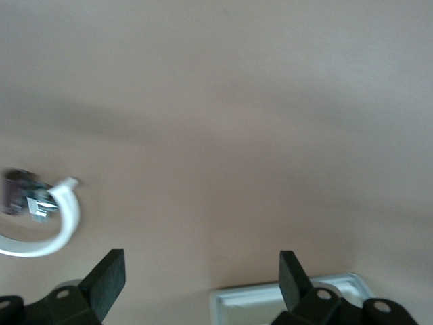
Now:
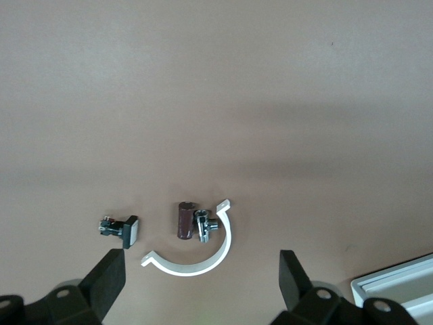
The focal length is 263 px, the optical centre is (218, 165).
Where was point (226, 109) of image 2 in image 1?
[76, 64]
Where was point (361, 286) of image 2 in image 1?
[221, 300]
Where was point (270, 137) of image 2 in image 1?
[133, 115]
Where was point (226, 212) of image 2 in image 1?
[74, 192]
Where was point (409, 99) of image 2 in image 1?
[310, 110]
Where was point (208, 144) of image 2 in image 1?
[50, 104]
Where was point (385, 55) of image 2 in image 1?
[291, 47]
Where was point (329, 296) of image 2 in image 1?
on the gripper
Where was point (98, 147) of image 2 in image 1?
out of view
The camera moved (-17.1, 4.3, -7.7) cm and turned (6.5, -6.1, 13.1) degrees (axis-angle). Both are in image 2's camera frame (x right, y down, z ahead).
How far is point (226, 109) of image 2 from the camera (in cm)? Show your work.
Match in image 1: (76, 64)
Lens distortion: small
Without the rotation = (76, 64) rotated by (-6.5, 6.1, -13.1) degrees = (99, 129)
Disparity in x = 99 - 226 = -127 px
Pixels from centre = 99 - 218 = -119 px
Depth = (focal length * move right - pixels from centre * move ahead) / disparity = (263 * (-17.1) - (-119) * (-7.7)) / (-127) = (-4497.3 - 916.3) / (-127) = -5413.6 / (-127) = 42.6 cm
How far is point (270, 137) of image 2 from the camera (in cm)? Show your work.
Match in image 1: (133, 115)
Lens distortion: small
Without the rotation = (133, 115) rotated by (-6.5, 6.1, -13.1) degrees = (158, 163)
Disparity in x = 158 - 270 = -112 px
Pixels from centre = 158 - 218 = -60 px
Depth = (focal length * move right - pixels from centre * move ahead) / disparity = (263 * (-17.1) - (-60) * (-7.7)) / (-112) = (-4497.3 - 462) / (-112) = -4959.3 / (-112) = 44.3 cm
